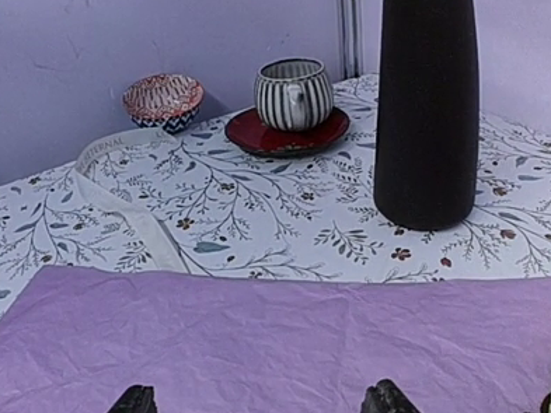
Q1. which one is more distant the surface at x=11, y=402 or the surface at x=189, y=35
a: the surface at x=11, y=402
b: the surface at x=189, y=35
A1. b

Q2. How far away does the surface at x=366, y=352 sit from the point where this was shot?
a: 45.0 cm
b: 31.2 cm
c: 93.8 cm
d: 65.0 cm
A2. b

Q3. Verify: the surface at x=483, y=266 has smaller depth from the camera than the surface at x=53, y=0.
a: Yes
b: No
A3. a

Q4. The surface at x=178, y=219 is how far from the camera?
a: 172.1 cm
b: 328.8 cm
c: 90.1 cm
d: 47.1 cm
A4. d

